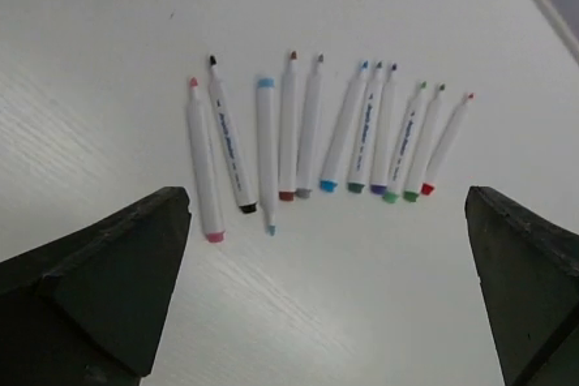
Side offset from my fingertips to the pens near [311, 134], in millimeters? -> 20 mm to the left to line up with the pens near [311, 134].
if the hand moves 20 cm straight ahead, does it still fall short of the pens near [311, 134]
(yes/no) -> no
